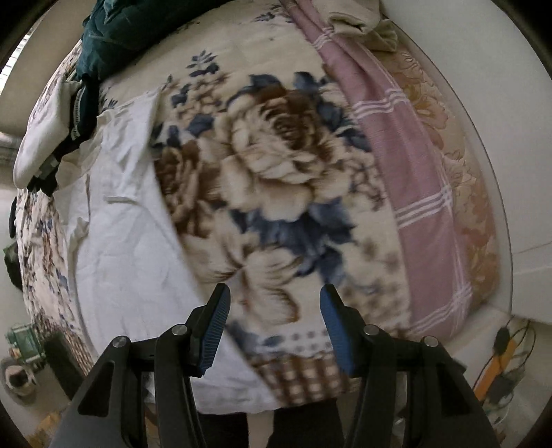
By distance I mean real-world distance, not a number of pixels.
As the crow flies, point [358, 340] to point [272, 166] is 20 cm.
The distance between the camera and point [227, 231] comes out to 24 cm.
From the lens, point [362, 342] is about 7 cm away.
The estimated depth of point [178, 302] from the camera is 24 cm.
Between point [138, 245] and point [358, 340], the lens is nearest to point [358, 340].
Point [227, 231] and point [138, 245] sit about 13 cm from each other.
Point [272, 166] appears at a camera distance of 23 cm.
